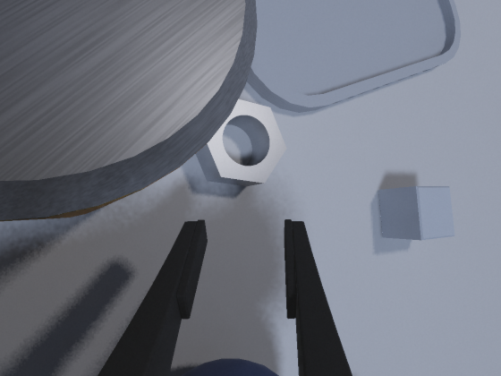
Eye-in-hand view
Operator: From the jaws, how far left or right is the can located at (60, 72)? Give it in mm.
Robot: Left 15 mm.
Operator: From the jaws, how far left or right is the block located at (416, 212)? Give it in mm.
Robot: Right 94 mm.
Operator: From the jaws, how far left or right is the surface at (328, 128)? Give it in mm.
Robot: Right 44 mm.
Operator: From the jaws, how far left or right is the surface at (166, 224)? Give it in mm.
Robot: Left 40 mm.
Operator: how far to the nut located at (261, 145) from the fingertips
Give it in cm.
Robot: 6.6 cm.
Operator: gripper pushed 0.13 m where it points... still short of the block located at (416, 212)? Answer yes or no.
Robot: No.
